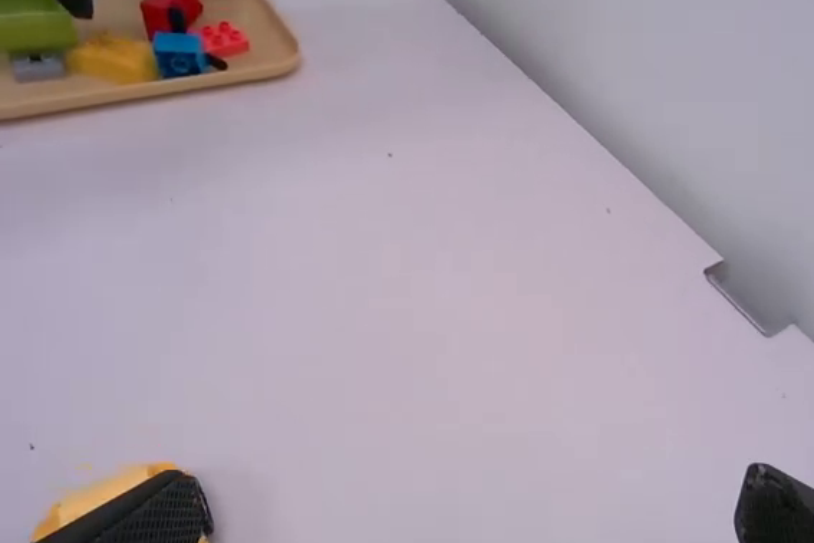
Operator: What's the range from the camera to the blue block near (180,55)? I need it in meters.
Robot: 0.418m
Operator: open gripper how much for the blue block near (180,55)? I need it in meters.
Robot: 0.035m
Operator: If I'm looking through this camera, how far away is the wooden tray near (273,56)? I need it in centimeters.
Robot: 48.1cm
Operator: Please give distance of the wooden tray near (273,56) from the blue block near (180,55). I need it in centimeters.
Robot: 8.3cm
